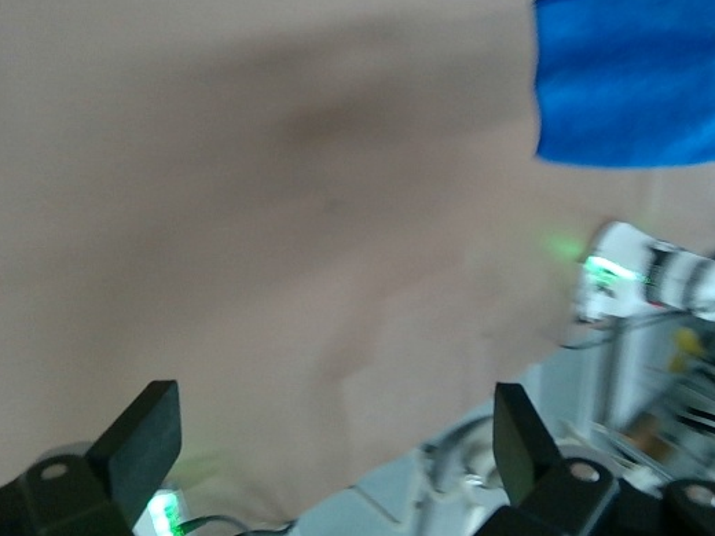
Q: How far does the TCP still need to travel forward to reach the level of the towel? Tell me briefly.
A: Still 266mm.
